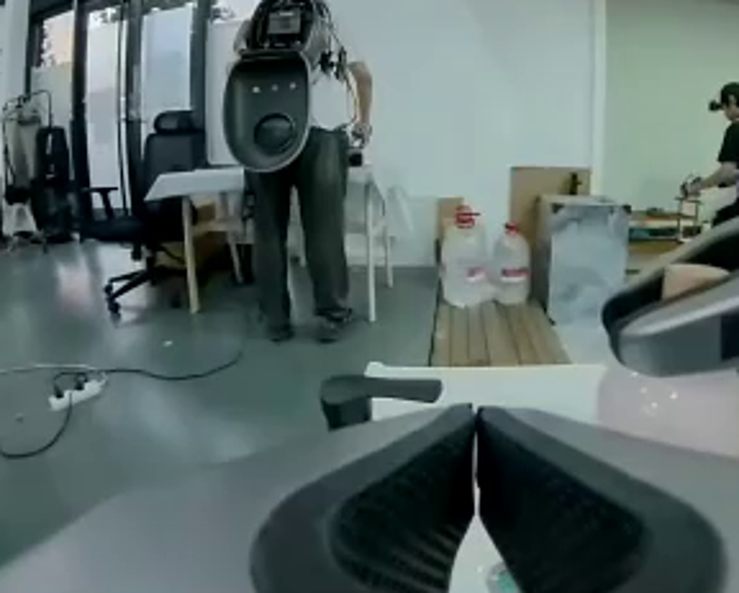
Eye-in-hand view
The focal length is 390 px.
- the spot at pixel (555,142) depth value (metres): 2.5
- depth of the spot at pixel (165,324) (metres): 2.2
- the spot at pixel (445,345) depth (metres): 1.9
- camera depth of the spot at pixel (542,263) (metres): 2.6
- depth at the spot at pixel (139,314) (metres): 2.3
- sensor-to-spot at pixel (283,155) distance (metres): 1.4
